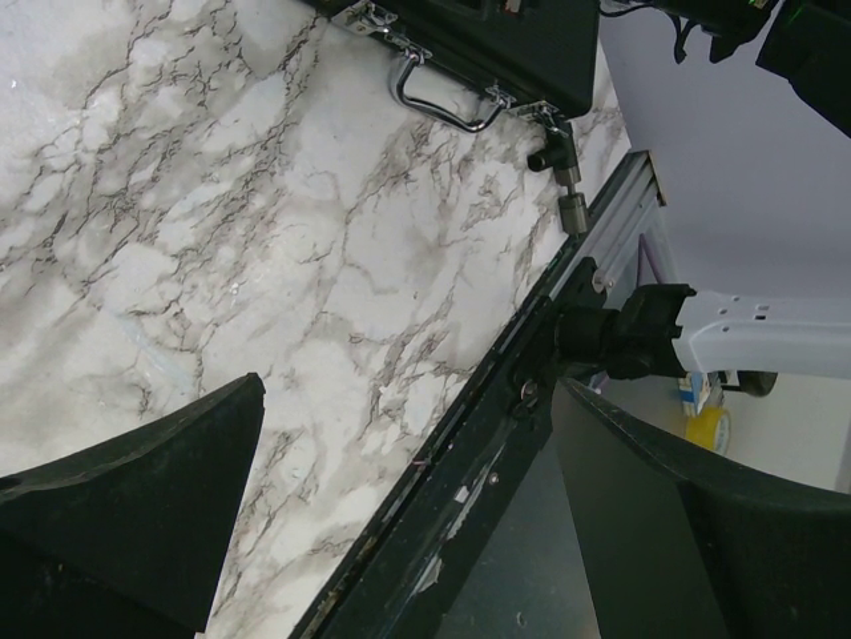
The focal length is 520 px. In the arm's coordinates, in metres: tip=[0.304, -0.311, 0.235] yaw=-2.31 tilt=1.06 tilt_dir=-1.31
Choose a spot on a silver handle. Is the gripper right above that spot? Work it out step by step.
Silver handle: at (415, 59)
Where the gripper would land: (161, 346)
Offset right in the picture ≈ 0.167 m
Offset up in the picture ≈ 0.203 m
Picture right, in the arm's axes = (cos(yaw), sin(yaw)) = (cos(-2.31), sin(-2.31)) = (-0.674, -0.739)
Picture up, in the arm's axes = (-sin(yaw), cos(yaw)) = (0.739, -0.674)
Move = offset right * picture right + offset up * picture up = 0.167 * (-0.674, -0.739) + 0.203 * (0.739, -0.674) = (0.037, -0.260) m
New position = tip + move = (0.304, -0.311) + (0.037, -0.260) = (0.341, -0.571) m
Distance to move = sqrt(0.037^2 + (-0.260)^2) = 0.263 m
Lined up (within 0.02 m)? 0.263 >= 0.02, so no
